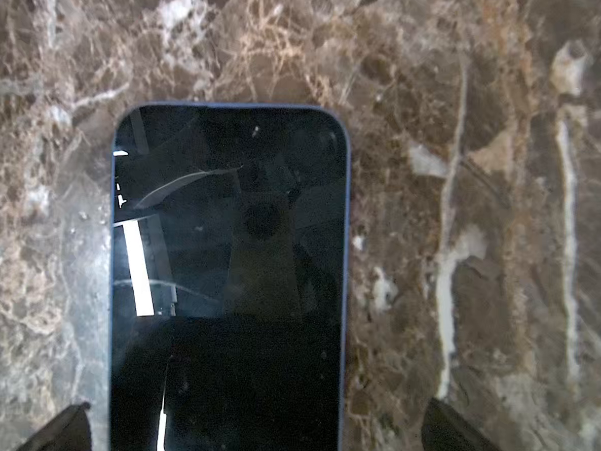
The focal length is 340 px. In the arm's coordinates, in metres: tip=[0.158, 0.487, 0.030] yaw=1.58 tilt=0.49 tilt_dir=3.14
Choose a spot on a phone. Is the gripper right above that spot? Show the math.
Phone: pixel (233, 178)
Where the gripper would land: (252, 396)
Offset right in the image ≈ -0.005 m
Offset up in the image ≈ 0.066 m
Image right, in the arm's axes = (cos(yaw), sin(yaw)) = (cos(1.58), sin(1.58)) = (-0.009, 1.000)
Image up, in the arm's axes = (-sin(yaw), cos(yaw)) = (-1.000, -0.009)
Move = offset right × image right + offset up × image up = -0.005 × (-0.009, 1.000) + 0.066 × (-1.000, -0.009) = (-0.066, -0.006) m
Goal = tip + move = (0.158, 0.487) + (-0.066, -0.006) = (0.092, 0.481) m
Distance to move = √((-0.066)² + (-0.006)²) = 0.066 m
Lined up (within 0.02 m)? 0.066 ≥ 0.02, so no
